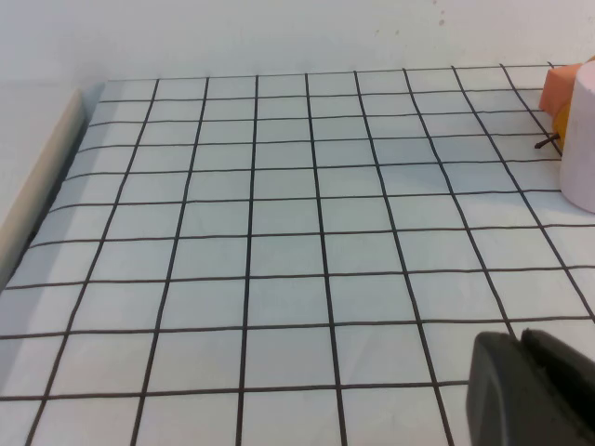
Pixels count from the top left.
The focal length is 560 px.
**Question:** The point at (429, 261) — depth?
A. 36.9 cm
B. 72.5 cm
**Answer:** A

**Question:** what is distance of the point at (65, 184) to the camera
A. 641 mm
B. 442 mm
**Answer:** B

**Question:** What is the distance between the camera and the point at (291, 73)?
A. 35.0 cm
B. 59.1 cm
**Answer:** B

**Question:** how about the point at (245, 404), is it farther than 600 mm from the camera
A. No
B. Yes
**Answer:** A

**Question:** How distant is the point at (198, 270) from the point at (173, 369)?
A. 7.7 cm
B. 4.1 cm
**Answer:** A

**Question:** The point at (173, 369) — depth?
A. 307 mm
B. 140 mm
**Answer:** A

